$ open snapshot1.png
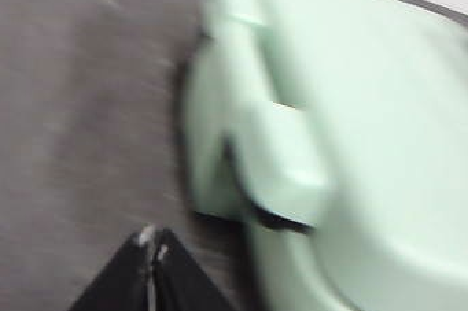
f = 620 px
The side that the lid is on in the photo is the right.
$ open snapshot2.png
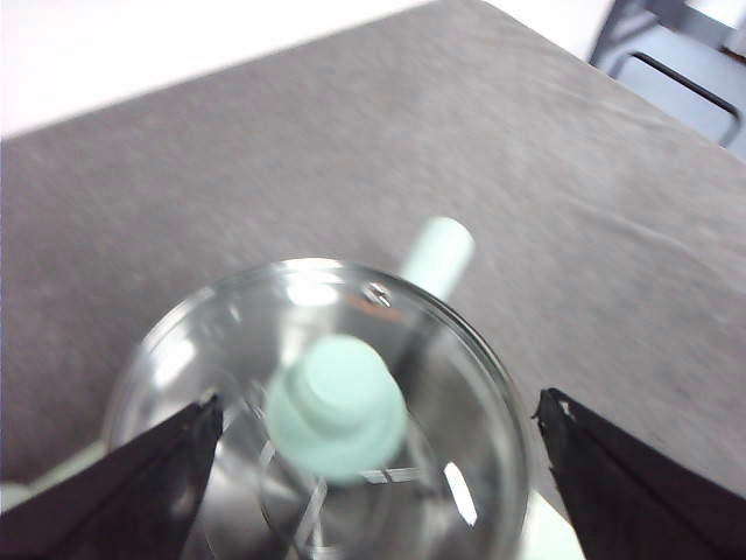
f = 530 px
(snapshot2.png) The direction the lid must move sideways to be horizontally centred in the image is right.
